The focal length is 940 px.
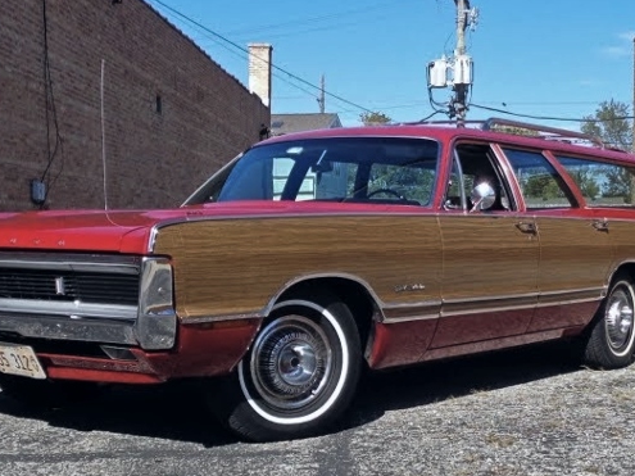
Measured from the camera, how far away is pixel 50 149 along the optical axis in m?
13.3

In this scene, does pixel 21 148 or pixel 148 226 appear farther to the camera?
pixel 21 148

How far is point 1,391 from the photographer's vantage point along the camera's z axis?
5535mm

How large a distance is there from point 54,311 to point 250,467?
1061 mm

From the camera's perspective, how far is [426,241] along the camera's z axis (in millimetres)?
4960

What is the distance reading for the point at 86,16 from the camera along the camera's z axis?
14799 millimetres

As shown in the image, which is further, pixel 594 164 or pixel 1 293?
pixel 594 164

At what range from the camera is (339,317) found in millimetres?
4524

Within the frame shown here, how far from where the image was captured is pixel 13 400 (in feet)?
17.5

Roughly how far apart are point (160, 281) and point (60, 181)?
10.6 meters

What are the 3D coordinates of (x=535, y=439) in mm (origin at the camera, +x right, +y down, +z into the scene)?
(1036, 958, 4522)

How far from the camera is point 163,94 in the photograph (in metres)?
19.1

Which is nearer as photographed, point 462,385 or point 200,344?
point 200,344

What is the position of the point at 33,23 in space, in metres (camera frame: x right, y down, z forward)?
(-3.92, -2.96, 12.87)

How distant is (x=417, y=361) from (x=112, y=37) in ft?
40.5

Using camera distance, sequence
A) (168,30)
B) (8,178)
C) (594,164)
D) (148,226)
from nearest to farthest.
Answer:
(148,226)
(594,164)
(8,178)
(168,30)

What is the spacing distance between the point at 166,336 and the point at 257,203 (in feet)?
5.39

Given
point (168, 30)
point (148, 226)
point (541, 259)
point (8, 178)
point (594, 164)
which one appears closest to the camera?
point (148, 226)

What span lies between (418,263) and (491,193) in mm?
785

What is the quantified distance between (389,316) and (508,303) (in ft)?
3.61

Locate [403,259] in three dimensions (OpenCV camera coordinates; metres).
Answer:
(0.44, 0.11, 4.80)

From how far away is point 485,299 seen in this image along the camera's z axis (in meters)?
5.34

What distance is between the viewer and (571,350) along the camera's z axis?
22.0ft
